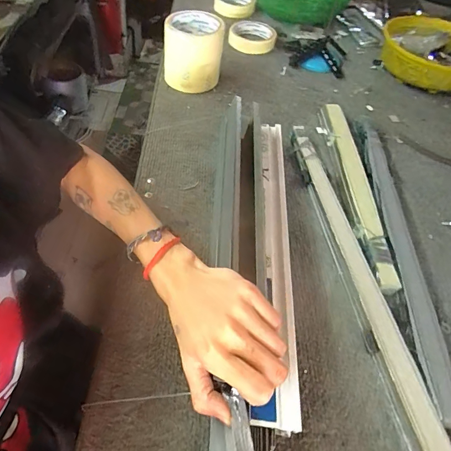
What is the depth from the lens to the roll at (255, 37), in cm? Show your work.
Opposite edges: (228, 37), (276, 37)
Physical size parallel to the image plane ≈ 10.0 cm
Size in the image = 276 - 228 = 48 px
Focal length ≈ 350 px
Depth = focal length * physical size / size in the image = 350 * 10.0 / 48 = 72.9 cm
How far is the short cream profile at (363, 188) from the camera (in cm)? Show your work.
Opposite edges: (329, 103), (392, 295)
Physical size parallel to the image plane ≈ 27.0 cm
Size in the image = sqrt((392 - 329)^2 + (295 - 103)^2) = 202 px
Depth = focal length * physical size / size in the image = 350 * 27.0 / 202 = 46.8 cm
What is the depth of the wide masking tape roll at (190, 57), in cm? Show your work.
Opposite edges: (194, 9), (194, 94)
Physical size parallel to the image plane ≈ 14.2 cm
Size in the image = 94 - 9 = 85 px
Depth = focal length * physical size / size in the image = 350 * 14.2 / 85 = 58.5 cm
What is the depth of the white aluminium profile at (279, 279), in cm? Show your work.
Opposite edges: (275, 124), (275, 429)
Physical size parallel to the image plane ≈ 33.0 cm
Size in the image = 429 - 124 = 305 px
Depth = focal length * physical size / size in the image = 350 * 33.0 / 305 = 37.9 cm
